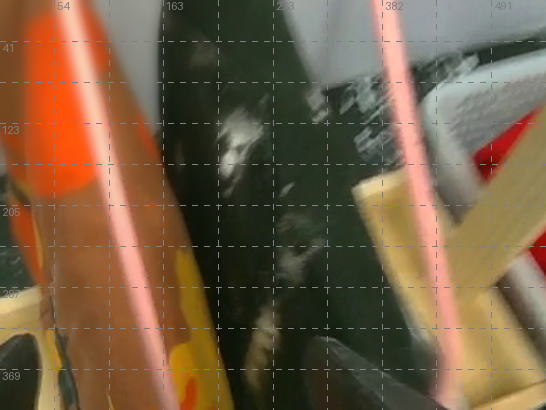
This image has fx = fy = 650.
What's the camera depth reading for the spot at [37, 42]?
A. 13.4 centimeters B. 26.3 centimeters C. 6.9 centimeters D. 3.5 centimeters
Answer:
B
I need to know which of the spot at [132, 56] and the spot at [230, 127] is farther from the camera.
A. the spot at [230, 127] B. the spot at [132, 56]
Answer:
B
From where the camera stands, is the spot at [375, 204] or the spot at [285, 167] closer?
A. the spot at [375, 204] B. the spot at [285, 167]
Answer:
B
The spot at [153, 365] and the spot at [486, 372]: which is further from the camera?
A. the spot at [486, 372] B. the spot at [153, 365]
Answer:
A
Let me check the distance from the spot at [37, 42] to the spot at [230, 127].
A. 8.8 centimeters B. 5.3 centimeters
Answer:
A
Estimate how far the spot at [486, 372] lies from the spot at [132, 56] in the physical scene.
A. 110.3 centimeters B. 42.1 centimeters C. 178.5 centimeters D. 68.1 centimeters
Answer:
B
